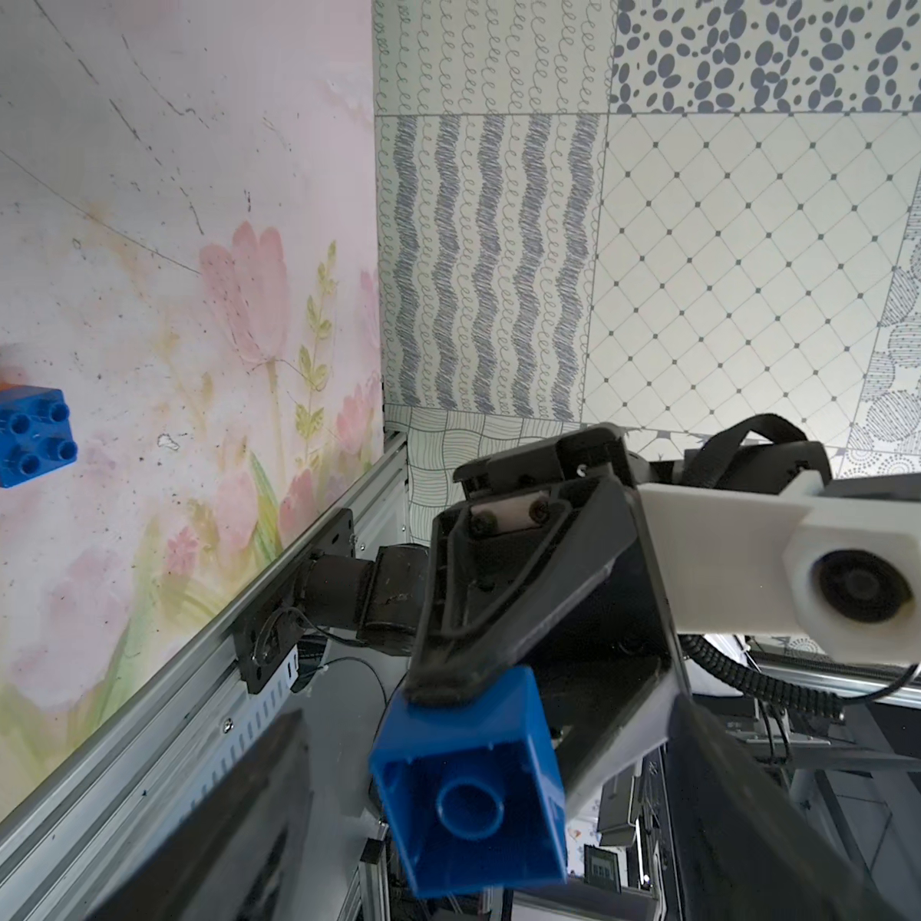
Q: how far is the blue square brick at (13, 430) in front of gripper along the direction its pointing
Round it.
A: approx. 5 inches
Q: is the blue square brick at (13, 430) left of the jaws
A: yes
